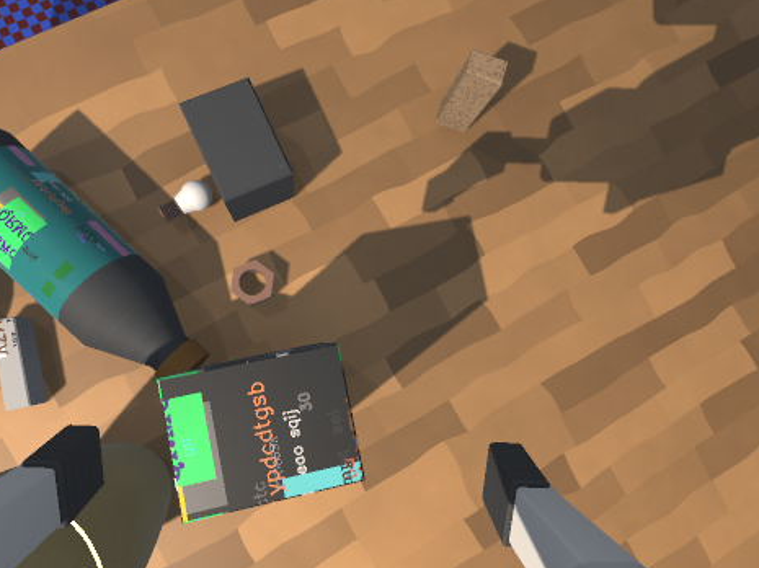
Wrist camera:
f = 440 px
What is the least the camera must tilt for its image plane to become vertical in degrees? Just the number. 77
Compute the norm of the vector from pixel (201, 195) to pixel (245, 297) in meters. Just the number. 0.07
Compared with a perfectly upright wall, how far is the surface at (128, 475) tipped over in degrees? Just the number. 5
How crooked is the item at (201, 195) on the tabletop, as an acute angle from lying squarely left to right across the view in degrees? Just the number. 34
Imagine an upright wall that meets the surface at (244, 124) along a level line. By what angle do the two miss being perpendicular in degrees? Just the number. 0
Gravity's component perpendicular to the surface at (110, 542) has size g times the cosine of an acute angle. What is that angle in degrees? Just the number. 89
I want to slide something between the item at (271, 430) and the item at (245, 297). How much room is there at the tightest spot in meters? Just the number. 0.03
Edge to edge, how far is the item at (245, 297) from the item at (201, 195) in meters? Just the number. 0.04
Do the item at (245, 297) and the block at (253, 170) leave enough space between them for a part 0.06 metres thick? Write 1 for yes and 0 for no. 0
